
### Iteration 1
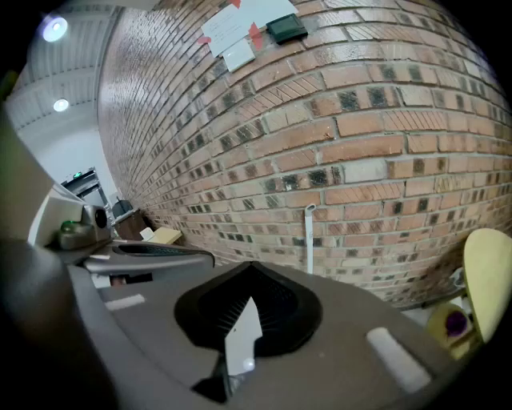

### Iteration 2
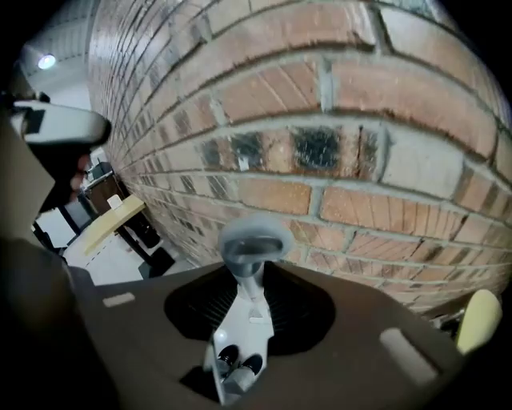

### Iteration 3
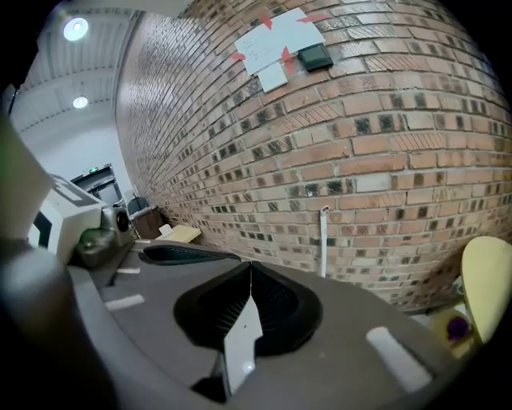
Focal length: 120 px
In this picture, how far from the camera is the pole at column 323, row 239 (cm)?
44.0 cm
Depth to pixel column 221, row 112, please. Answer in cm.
45.4 cm
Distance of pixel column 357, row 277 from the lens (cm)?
43.3 cm
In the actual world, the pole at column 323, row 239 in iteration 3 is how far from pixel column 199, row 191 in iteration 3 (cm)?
78.5 cm
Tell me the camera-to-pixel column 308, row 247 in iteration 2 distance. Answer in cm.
19.1 cm
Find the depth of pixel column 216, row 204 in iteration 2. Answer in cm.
24.3 cm
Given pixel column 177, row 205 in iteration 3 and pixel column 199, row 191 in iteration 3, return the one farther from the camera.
pixel column 177, row 205 in iteration 3
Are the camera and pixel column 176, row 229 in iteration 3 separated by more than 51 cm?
yep
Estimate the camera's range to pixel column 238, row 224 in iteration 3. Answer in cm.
71.2 cm
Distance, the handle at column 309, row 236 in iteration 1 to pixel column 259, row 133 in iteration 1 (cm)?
36.6 cm
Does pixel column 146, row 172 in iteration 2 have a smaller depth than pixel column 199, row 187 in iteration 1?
yep
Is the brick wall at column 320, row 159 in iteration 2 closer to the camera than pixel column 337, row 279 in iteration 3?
yep
